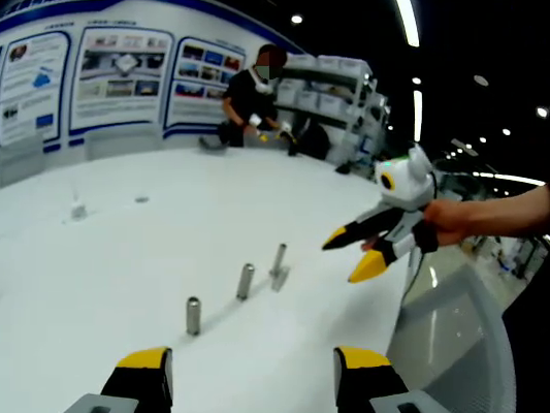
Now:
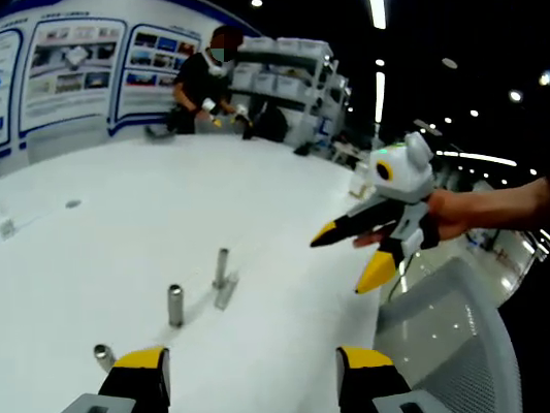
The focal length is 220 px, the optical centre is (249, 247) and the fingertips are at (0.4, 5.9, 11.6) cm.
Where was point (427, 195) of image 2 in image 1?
[425, 204]
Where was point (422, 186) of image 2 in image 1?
[421, 196]
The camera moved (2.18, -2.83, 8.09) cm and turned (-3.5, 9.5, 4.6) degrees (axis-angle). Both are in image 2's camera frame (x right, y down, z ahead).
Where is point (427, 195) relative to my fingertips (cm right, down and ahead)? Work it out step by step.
Same point in image 1: (425, 204)
Lens distortion: too large to triangulate
Estimated depth: about 19.5 cm
Right of the camera: about 21.5 cm
Down from the camera: about -6.3 cm
Offset = (right, down, depth) - fingertips = (21.5, -6.3, 19.5) - (0.4, 5.9, 11.6) = (21.1, -12.2, 7.9) cm
Would closing now pinch that exact spot? no
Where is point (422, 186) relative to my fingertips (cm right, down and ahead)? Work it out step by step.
Same point in image 1: (421, 196)
Lens distortion: too large to triangulate
Estimated depth: about 18.7 cm
Right of the camera: about 19.8 cm
Down from the camera: about -7.0 cm
Offset = (right, down, depth) - fingertips = (19.8, -7.0, 18.7) - (0.4, 5.9, 11.6) = (19.4, -12.9, 7.1) cm
Would closing now pinch that exact spot? no
